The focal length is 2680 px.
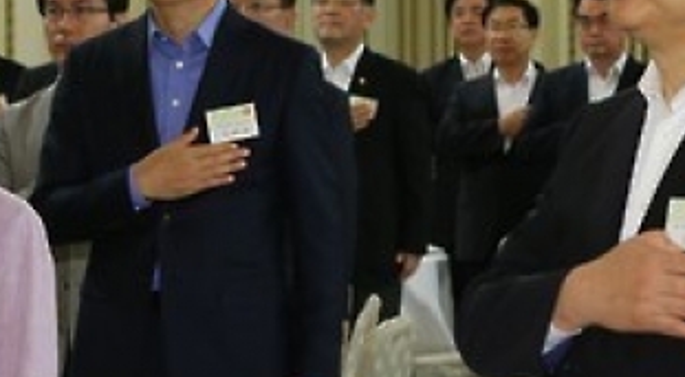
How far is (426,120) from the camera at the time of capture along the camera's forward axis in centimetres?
913

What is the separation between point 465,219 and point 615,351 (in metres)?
7.23

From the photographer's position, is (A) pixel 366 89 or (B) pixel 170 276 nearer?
(B) pixel 170 276

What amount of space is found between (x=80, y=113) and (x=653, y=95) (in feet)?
7.90

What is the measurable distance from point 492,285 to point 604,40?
6911mm

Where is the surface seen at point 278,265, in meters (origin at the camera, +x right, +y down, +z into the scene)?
(-0.11, 0.14, 4.79)

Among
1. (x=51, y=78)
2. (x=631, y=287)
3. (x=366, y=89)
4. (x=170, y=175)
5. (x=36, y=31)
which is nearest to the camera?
(x=631, y=287)

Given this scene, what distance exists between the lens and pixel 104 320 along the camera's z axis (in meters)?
4.81

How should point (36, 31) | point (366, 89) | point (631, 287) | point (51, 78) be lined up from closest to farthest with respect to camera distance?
point (631, 287) → point (51, 78) → point (366, 89) → point (36, 31)

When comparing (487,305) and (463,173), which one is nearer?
(487,305)

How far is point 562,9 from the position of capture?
1253cm

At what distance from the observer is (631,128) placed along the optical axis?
8.90 feet

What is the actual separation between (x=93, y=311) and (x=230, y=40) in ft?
1.80

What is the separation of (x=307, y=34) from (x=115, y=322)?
7528 millimetres

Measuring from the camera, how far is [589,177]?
2.76m

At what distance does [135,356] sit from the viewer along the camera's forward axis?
4.77 meters

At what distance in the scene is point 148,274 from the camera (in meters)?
4.80

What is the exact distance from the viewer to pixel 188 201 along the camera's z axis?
4715 mm

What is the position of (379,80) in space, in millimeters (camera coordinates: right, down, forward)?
(126, -363, 9041)

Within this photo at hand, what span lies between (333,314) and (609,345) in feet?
7.18

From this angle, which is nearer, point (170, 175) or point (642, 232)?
point (642, 232)

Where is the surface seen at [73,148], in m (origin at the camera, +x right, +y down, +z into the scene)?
(-0.50, -0.07, 4.97)

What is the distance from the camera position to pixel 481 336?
2744 mm
